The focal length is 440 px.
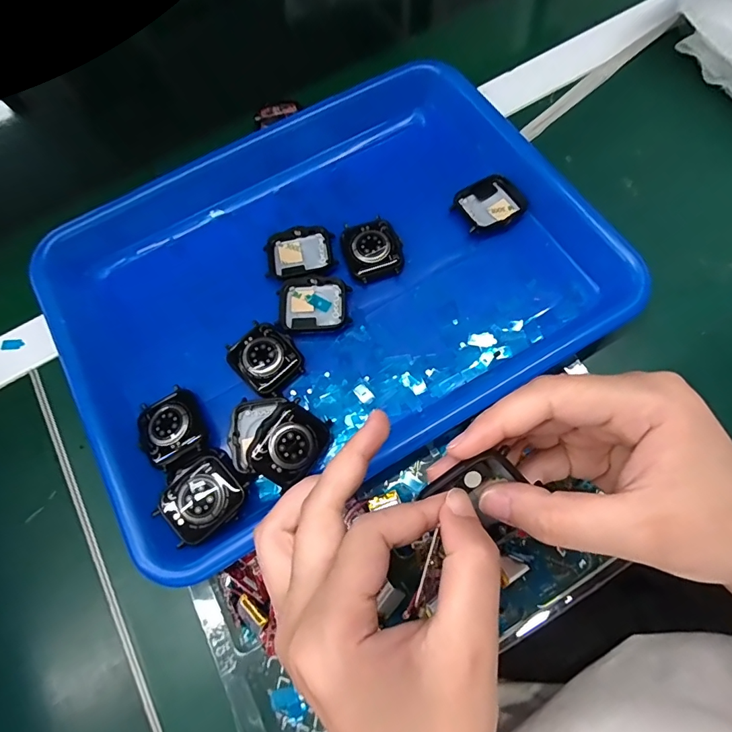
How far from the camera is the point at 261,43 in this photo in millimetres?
1016

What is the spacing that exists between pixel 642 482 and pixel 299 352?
0.189m

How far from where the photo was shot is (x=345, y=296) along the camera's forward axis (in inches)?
11.31

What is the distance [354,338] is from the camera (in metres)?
0.282

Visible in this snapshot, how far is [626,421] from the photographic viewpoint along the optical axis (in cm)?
15.9

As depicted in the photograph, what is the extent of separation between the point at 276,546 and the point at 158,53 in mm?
1172

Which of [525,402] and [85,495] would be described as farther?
[85,495]

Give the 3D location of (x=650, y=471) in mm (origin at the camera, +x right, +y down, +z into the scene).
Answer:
(102, 38, 158)

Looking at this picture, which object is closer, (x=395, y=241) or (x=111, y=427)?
(x=111, y=427)

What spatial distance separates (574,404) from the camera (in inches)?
6.33

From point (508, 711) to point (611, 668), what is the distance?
3.37 inches

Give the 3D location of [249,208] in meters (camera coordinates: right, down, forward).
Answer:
(-0.085, -0.115, 0.324)

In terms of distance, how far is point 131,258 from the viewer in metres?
0.302

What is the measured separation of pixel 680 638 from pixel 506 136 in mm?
336

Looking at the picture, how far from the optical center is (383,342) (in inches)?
11.09

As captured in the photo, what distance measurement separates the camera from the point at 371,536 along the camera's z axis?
154mm

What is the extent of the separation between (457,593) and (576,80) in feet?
1.352

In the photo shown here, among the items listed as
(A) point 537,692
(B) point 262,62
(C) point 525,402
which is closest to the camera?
(C) point 525,402

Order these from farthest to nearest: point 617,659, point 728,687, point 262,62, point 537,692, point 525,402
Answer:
point 262,62, point 537,692, point 617,659, point 728,687, point 525,402

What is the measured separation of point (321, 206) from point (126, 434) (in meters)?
0.199

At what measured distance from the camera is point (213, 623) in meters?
0.234

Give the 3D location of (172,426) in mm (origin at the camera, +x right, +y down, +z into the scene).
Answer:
(-111, 35, 255)

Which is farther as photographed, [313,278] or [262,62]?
[262,62]
